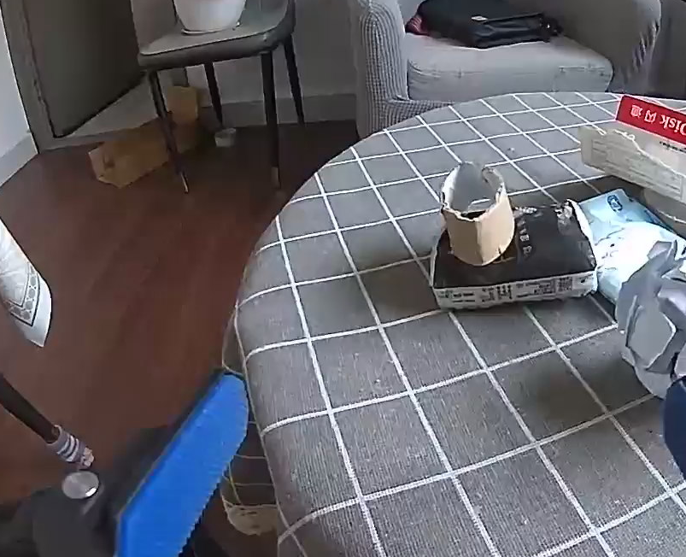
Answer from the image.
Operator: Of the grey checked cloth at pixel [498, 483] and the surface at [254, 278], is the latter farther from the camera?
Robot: Yes.
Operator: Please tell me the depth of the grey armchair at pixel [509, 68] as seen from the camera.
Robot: ~102.1 cm.
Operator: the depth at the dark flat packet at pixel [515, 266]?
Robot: ~21.5 cm.
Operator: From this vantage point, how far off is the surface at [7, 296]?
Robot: ~56.5 cm.
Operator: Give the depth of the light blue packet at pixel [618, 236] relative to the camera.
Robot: ~23.1 cm.
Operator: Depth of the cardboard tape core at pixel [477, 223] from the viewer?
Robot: ~20.5 cm.
